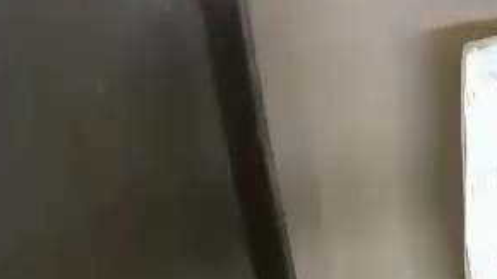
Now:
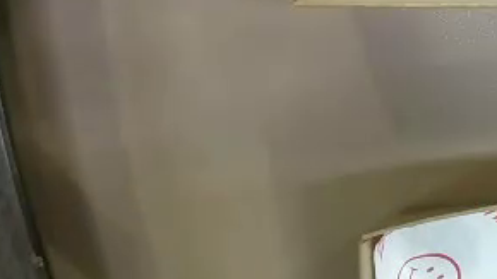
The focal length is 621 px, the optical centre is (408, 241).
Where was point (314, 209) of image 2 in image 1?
[413, 46]
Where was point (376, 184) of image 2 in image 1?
[451, 30]
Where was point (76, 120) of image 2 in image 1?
out of view
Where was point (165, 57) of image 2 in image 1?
out of view
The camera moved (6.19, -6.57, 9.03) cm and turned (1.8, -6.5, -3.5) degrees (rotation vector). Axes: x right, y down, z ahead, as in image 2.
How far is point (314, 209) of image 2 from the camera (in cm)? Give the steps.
In image 1: (413, 46)
Lens distortion: too large to triangulate
Depth ≈ 16.8 cm
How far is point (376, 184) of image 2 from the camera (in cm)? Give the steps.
In image 1: (451, 30)
Lens distortion: too large to triangulate
Depth ≈ 16.8 cm
